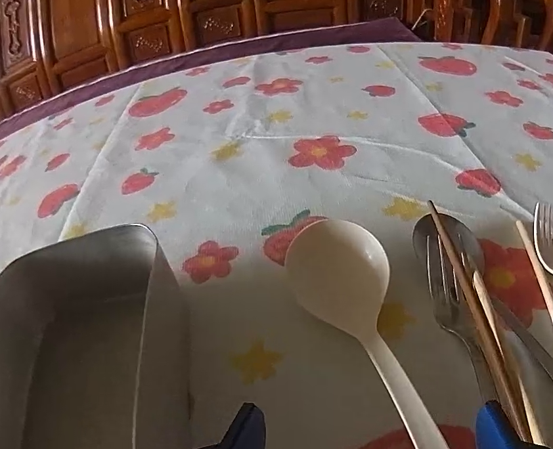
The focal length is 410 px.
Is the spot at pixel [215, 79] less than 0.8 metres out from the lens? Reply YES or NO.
YES
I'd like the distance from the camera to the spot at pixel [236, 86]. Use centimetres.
48.3 centimetres.
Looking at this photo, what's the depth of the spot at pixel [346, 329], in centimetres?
Approximately 19.7 centimetres.
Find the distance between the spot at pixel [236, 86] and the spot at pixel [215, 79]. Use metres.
That's roughly 0.055 metres.
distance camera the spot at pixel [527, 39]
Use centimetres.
Roughly 70.8 centimetres from the viewpoint.
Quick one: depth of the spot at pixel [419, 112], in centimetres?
Approximately 37.3 centimetres.
